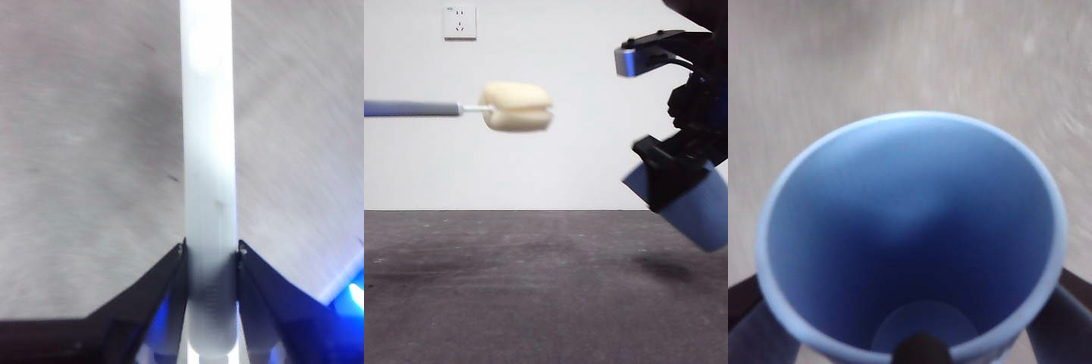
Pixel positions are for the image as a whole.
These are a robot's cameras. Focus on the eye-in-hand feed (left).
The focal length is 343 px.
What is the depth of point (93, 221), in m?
0.290
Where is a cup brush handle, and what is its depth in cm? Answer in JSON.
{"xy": [208, 151], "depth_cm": 11.4}
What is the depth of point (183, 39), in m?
0.116
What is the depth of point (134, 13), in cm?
30.9
